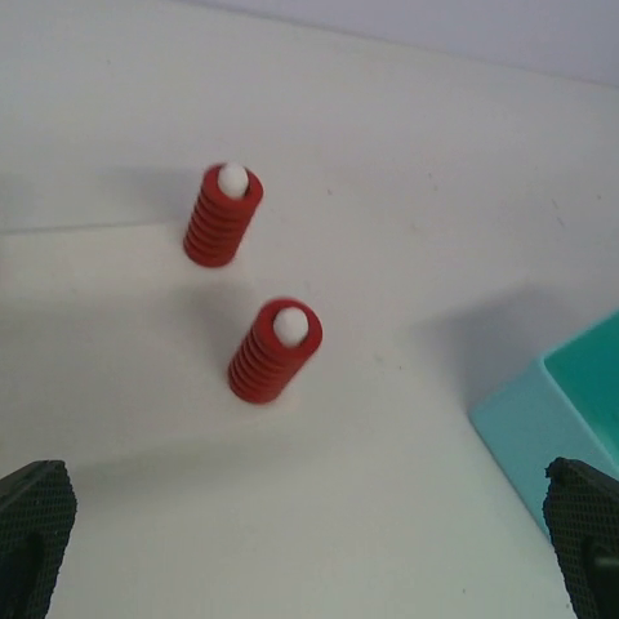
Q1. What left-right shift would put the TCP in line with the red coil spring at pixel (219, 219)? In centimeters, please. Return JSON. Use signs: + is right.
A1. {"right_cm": -3.9}

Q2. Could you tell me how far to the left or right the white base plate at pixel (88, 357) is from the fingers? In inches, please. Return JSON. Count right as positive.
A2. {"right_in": -3.8}

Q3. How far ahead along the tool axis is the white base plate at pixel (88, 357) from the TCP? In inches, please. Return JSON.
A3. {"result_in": 4.9}

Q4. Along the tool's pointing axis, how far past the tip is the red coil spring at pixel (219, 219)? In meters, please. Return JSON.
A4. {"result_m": 0.166}

